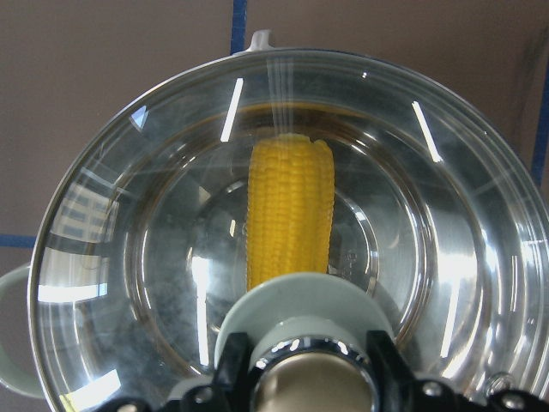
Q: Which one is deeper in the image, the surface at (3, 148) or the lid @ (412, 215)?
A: The surface at (3, 148).
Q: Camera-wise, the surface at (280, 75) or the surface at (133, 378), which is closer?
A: The surface at (280, 75).
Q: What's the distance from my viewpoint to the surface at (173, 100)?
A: 6.8 inches.
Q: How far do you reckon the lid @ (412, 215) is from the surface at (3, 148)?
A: 11.9 inches.
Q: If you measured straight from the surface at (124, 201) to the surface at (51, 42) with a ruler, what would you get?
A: 6.6 inches.
